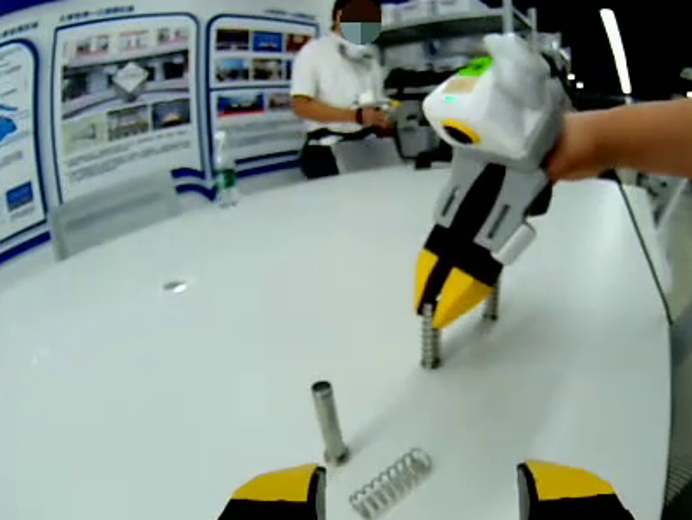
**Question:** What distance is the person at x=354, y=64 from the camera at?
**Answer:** ~154.7cm.

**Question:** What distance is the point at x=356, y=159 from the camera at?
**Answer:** ~161.8cm.

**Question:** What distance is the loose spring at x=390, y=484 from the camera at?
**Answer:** ~17.3cm.

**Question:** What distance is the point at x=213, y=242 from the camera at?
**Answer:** ~69.7cm.

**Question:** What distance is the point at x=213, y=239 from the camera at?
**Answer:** ~72.7cm.

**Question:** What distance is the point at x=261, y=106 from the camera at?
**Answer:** ~241.0cm.

